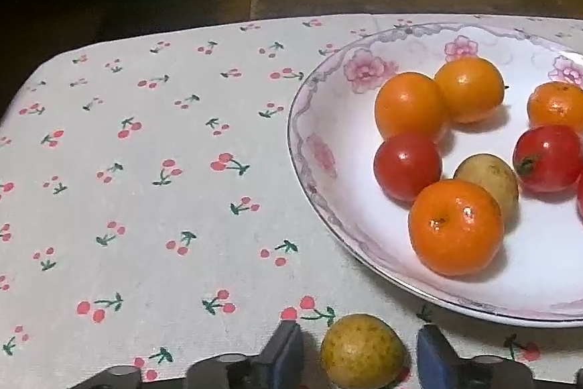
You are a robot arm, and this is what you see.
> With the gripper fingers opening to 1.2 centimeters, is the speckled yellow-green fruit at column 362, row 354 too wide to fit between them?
Yes
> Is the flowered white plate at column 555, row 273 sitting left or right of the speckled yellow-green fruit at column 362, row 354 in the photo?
Right
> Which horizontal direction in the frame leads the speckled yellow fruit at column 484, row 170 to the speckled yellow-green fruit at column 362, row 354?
Left
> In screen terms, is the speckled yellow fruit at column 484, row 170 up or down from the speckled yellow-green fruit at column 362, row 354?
Up
